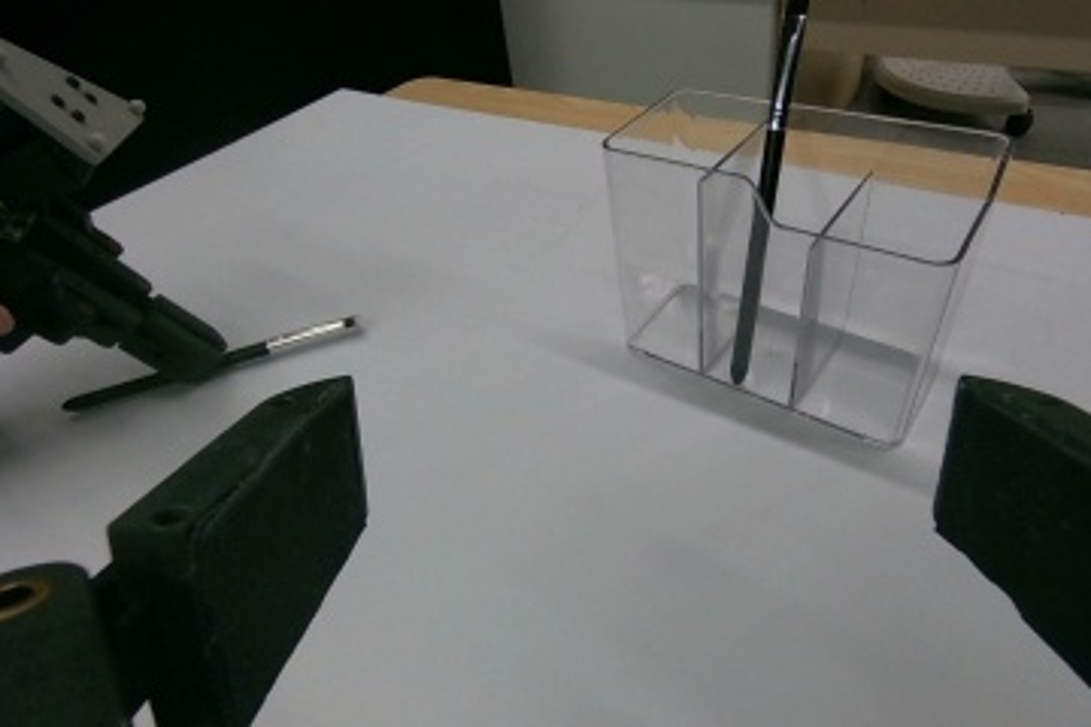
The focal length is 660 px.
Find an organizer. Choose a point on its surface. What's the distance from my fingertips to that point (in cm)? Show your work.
Where the fingertips would meet: at (641, 401), depth ≈ 11.2 cm
Organizer: at (886, 183), depth ≈ 24.5 cm
Forward = object depth - fingertip depth = 24.5 - 11.2 = 13.3 cm
Right of the fingertips ≈ 10.2 cm
Down from the fingertips ≈ -7.4 cm
Distance = sqrt(forward^2 + right^2 + down^2) = sqrt(13.3^2 + 10.2^2 + (-7.4)^2) = 18.3 cm
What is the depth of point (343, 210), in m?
0.451
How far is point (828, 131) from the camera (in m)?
0.247
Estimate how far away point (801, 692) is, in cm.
19.1
